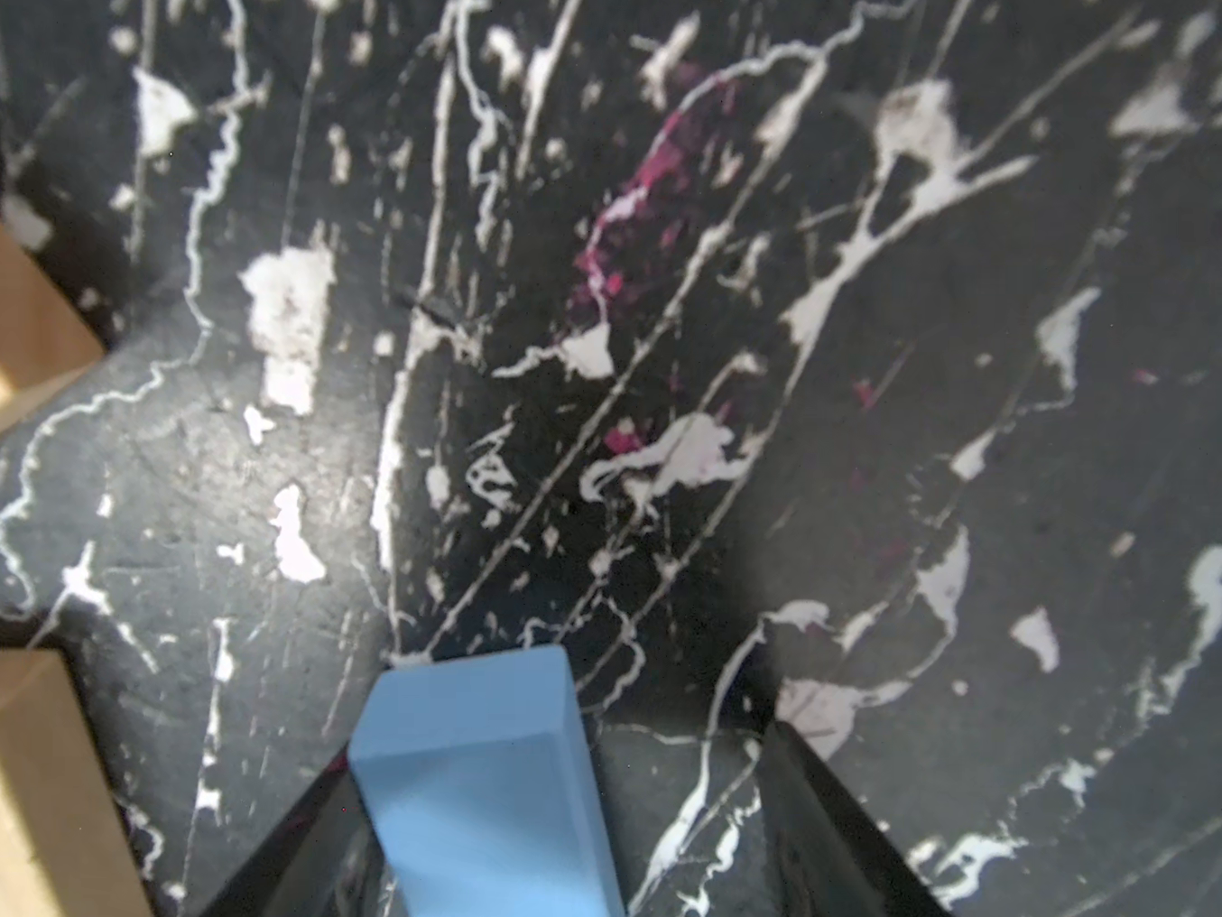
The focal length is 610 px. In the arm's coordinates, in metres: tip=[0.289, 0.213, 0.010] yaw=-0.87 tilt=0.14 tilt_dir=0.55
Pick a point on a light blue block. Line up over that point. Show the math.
Light blue block: pixel (471, 765)
Going straight down, the gripper lands at: (579, 755)
Offset right in the picture ≈ -0.013 m
Offset up in the picture ≈ 0.017 m
Picture right, in the arm's axes = (cos(yaw), sin(yaw)) = (cos(-0.87), sin(-0.87)) = (0.645, -0.764)
Picture up, in the arm's axes = (-sin(yaw), cos(yaw)) = (0.764, 0.645)
Move = offset right · picture right + offset up · picture up = -0.013 · (0.645, -0.764) + 0.017 · (0.764, 0.645) = (0.005, 0.021) m
New position = tip + move = (0.289, 0.213) + (0.005, 0.021) = (0.294, 0.234) m
Distance to move = √(0.005² + 0.021²) = 0.022 m
Lined up before moving (within 0.02 m)? 0.022 ≥ 0.02, so no
